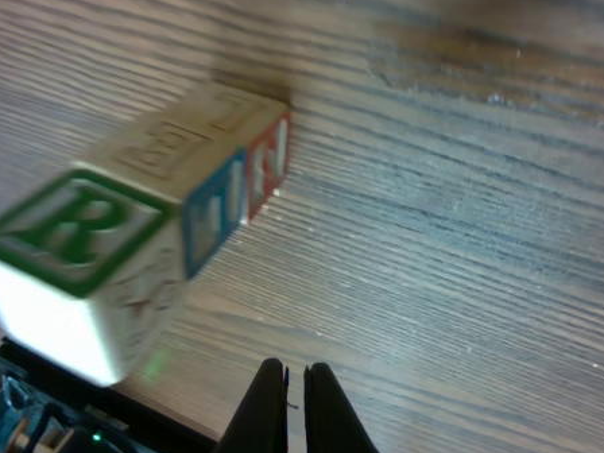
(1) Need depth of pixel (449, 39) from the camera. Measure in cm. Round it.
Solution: 11 cm
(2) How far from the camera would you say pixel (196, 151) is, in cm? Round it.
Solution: 11 cm
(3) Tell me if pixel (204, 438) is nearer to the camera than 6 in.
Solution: no
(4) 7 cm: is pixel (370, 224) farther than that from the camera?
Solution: yes
